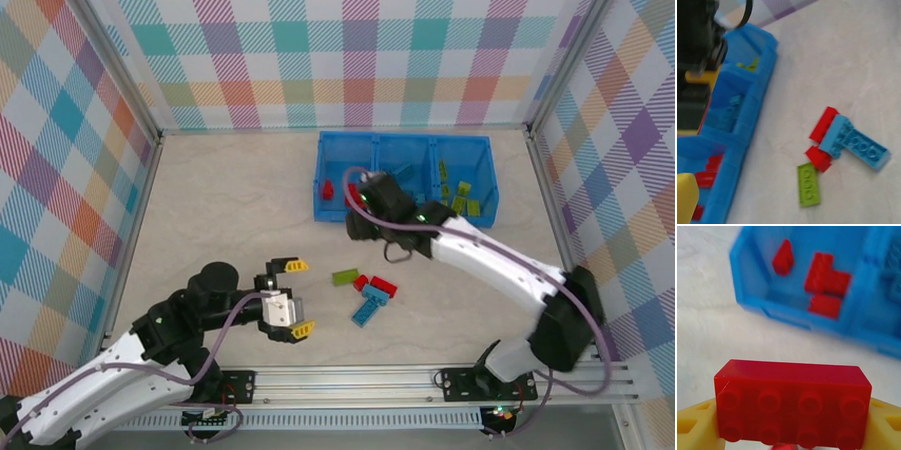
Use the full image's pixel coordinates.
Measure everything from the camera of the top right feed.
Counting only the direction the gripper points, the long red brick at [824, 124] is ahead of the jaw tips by 236 millimeters.
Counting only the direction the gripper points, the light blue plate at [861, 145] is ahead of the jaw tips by 187 millimeters.
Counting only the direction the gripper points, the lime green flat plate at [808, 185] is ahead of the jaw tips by 176 millimeters.
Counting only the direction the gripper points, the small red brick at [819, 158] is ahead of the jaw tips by 189 millimeters.
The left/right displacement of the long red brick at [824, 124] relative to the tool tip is 32 millimeters to the right.
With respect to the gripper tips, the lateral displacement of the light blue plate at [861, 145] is 81 millimeters to the right.
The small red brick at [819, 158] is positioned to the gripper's right.
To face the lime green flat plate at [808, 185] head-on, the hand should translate 6 millimeters to the right and 188 millimeters down.
